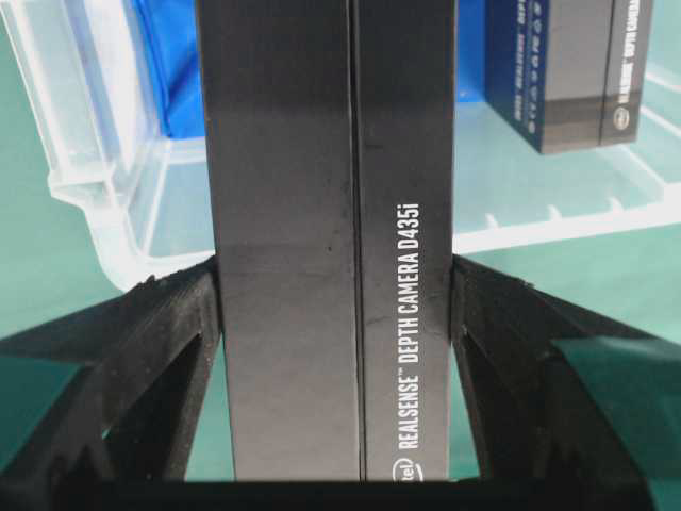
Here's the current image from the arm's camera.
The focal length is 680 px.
Of the point at x=467, y=171 and the point at x=395, y=61, the more remote from the camera is the point at x=467, y=171.
Of the point at x=567, y=279 and the point at x=441, y=71, the more remote from the camera is the point at x=567, y=279.
Of the point at x=491, y=27 and the point at x=322, y=179, the more remote from the camera is the point at x=491, y=27.
